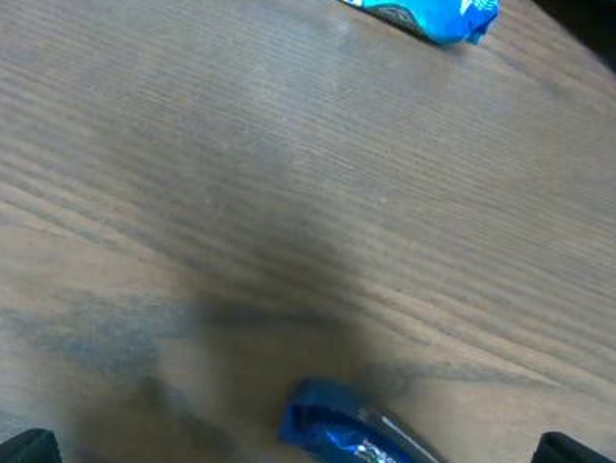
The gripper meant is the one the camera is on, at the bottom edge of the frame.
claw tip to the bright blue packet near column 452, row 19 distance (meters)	0.26
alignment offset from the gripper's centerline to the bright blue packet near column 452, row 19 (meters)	right: 0.09 / up: 0.08
